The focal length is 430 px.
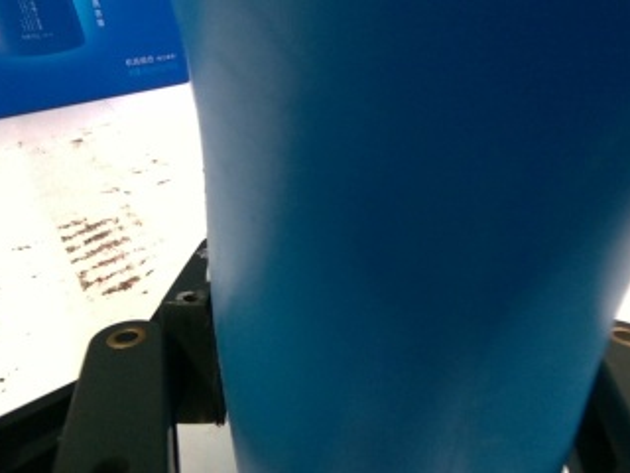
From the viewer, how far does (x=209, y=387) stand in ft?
0.264

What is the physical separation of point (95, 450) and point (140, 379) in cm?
1.3

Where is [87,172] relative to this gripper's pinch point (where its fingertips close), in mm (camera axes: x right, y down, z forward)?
(-158, -49, 167)

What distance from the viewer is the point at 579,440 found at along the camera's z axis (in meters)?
0.069

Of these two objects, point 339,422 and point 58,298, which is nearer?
point 339,422

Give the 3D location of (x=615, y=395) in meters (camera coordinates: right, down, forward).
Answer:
(0.043, 0.023, 0.062)

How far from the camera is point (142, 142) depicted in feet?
1.041

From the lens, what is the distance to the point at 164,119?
0.353 meters

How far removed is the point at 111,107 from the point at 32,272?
0.738 ft

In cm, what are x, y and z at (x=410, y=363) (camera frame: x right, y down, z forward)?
(1.2, 1.6, 5.3)

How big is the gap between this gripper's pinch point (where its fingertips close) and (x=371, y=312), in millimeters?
62

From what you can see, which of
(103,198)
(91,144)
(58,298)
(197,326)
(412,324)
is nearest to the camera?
(412,324)

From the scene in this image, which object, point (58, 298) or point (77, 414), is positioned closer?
point (77, 414)

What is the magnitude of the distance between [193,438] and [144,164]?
207 millimetres

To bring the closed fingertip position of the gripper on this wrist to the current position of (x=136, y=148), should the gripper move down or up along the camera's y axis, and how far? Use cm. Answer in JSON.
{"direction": "up", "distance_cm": 7.0}

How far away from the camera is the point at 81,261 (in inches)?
8.22

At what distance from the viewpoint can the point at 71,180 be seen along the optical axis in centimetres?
27.2

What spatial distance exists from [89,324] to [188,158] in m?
0.151

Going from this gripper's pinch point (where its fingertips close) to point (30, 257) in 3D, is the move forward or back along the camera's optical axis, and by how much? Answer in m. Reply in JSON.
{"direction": "forward", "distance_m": 0.098}

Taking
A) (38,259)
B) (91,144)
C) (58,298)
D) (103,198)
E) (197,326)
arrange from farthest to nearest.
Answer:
(91,144)
(103,198)
(38,259)
(58,298)
(197,326)

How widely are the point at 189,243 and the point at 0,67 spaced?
260 mm

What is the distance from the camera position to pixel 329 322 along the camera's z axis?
52 millimetres

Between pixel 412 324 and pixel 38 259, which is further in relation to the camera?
pixel 38 259

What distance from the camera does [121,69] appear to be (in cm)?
38.8

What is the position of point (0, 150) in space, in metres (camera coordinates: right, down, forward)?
(-0.229, -0.062, 0.306)

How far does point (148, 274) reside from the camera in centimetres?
20.1

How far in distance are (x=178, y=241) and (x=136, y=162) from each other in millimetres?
101
